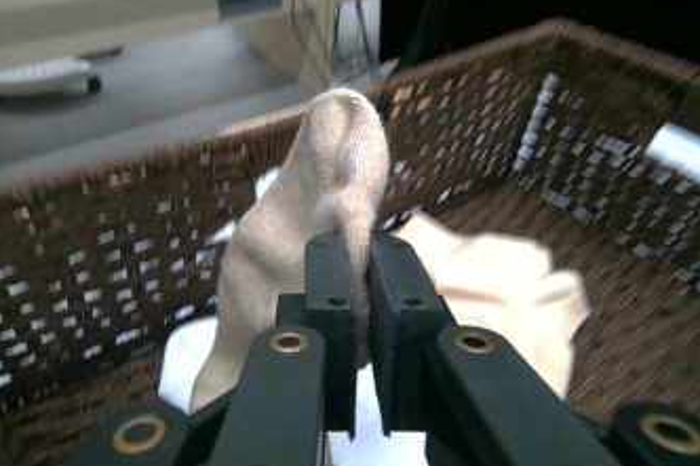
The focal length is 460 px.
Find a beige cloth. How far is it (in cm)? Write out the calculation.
Location: (513, 298)
Edges: (412, 220), (572, 336)
Span in the image = √((572 - 412)² + (336 - 220)²) = 198 px
Actual span ≈ 11.6 cm
Distance = focal length · actual span / span in the image = 460 · 11.6 / 198 = 26.9 cm
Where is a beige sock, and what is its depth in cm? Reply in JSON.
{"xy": [266, 245], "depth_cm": 12.7}
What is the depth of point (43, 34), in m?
1.156
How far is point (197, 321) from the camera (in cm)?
25.9
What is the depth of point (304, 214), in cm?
12.3
